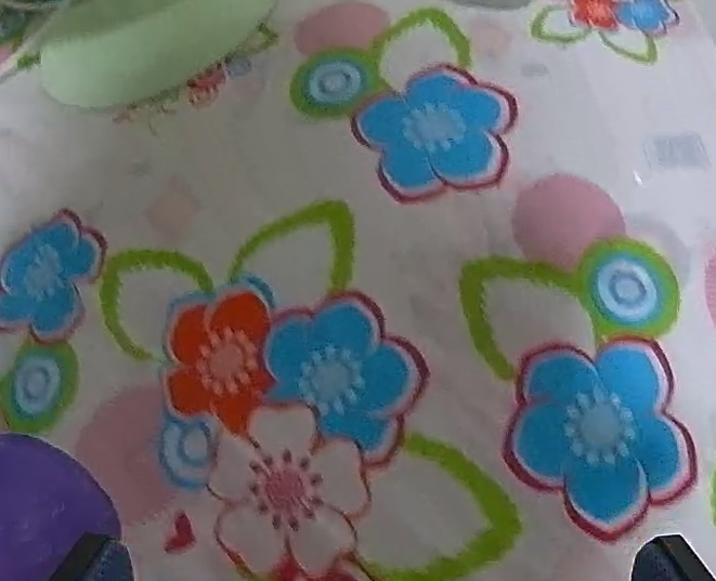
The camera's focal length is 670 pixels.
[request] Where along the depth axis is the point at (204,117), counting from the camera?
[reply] 37.5 cm
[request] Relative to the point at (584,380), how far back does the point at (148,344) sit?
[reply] 4.1 cm
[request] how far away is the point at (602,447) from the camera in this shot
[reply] 25.2 cm
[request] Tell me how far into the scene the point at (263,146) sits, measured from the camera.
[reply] 35.5 cm
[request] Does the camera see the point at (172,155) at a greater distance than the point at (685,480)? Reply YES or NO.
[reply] YES
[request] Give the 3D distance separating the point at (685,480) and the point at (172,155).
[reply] 30.9 cm
